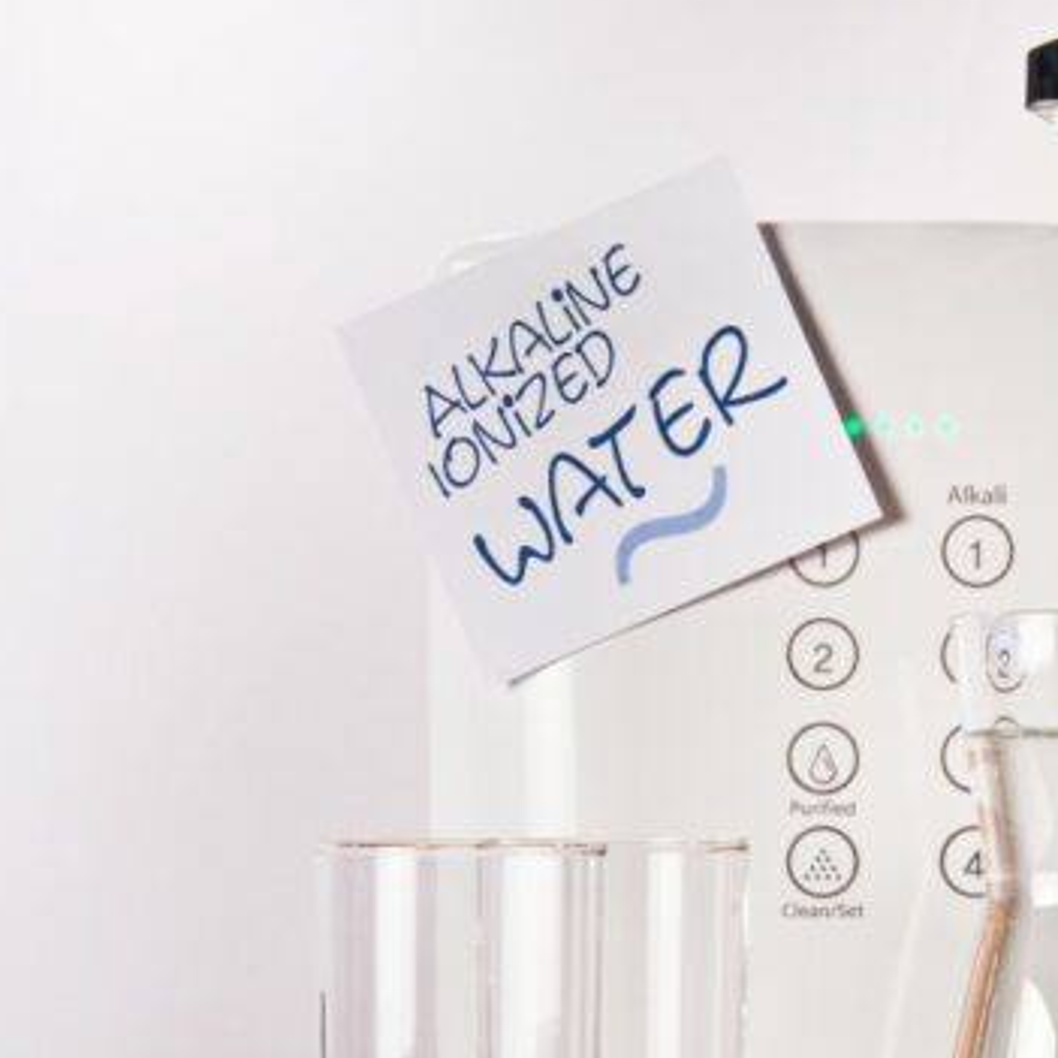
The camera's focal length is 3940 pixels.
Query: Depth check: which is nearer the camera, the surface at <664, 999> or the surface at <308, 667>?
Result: surface at <664, 999>
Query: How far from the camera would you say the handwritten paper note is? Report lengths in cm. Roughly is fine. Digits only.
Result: 107
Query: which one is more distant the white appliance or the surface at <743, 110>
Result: surface at <743, 110>
